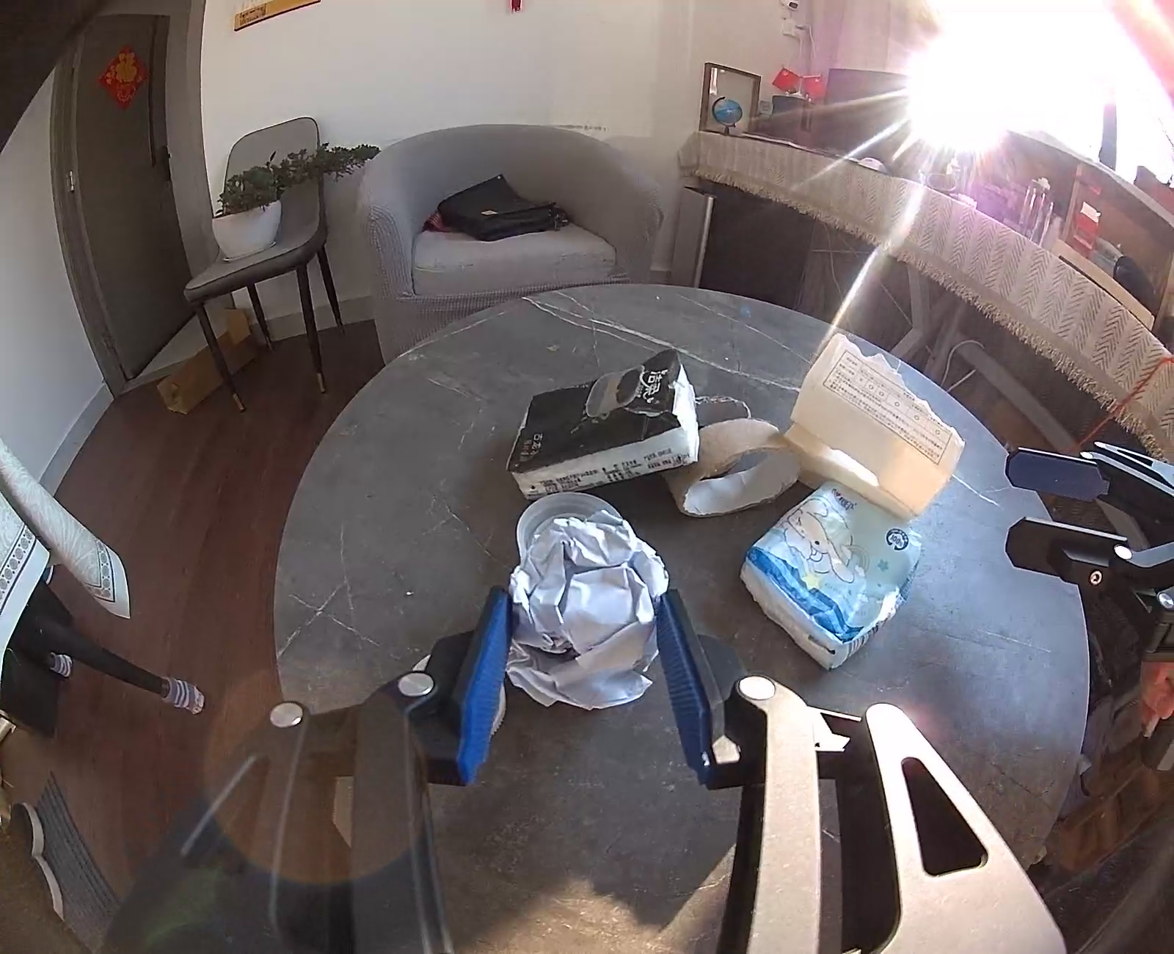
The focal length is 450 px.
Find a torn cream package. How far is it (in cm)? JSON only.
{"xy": [873, 433], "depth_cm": 15.6}
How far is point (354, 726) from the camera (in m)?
0.068
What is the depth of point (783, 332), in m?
0.334
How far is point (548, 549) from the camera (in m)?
0.120
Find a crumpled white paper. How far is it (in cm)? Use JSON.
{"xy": [588, 587], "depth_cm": 11.3}
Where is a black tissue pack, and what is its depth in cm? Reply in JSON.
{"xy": [602, 433], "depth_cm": 16.6}
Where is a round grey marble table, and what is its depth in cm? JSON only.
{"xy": [411, 470], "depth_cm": 19.9}
